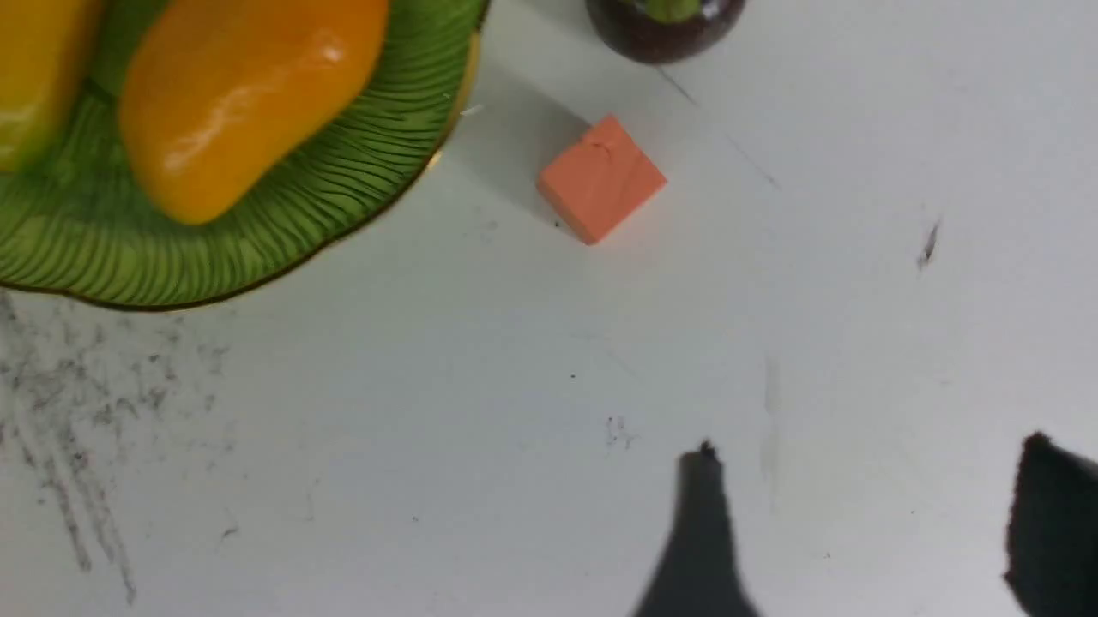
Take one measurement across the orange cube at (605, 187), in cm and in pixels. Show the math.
Physical size ~ 3.4 cm
Opposite edges: (570, 146), (629, 215)
Size in pixels = sqrt((629 - 570)**2 + (215 - 146)**2) = 91 px
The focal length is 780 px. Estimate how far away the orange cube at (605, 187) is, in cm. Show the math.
Depth = focal length * physical size / size in pixels = 780 * 3.4 / 91 = 29.1 cm
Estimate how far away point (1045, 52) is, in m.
0.336
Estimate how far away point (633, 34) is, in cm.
29.3
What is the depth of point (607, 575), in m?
0.327
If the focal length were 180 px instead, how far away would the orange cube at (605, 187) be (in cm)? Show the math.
Depth = focal length * physical size / size in pixels = 180 * 3.4 / 91 = 6.7 cm
